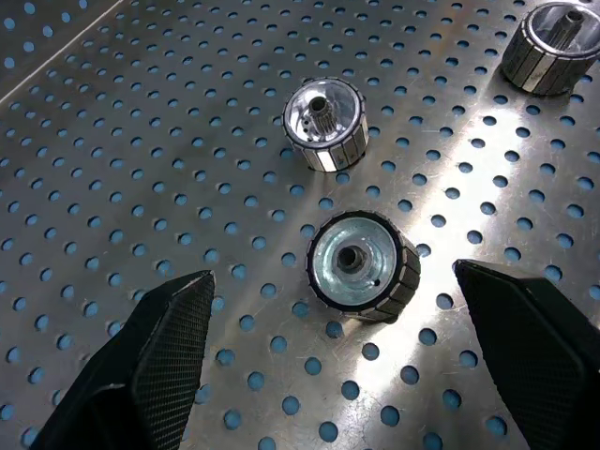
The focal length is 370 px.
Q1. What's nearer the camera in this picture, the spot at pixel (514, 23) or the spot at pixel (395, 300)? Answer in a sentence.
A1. Depth-wise, of the spot at pixel (514, 23) and the spot at pixel (395, 300), the nearer is the spot at pixel (395, 300).

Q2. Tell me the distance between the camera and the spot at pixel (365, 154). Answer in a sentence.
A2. The scene depth at the spot at pixel (365, 154) is 187mm.

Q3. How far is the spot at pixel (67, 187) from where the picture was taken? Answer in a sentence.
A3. The spot at pixel (67, 187) appears at a camera distance of 211mm.

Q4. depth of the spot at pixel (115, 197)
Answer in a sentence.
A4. The spot at pixel (115, 197) sits 206mm from the camera.

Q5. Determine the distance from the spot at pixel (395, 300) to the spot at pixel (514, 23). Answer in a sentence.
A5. The vector from the spot at pixel (395, 300) to the spot at pixel (514, 23) has a length of 182mm.

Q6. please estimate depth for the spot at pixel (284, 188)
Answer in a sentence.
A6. Along the camera's viewing axis, the spot at pixel (284, 188) is 187mm out.

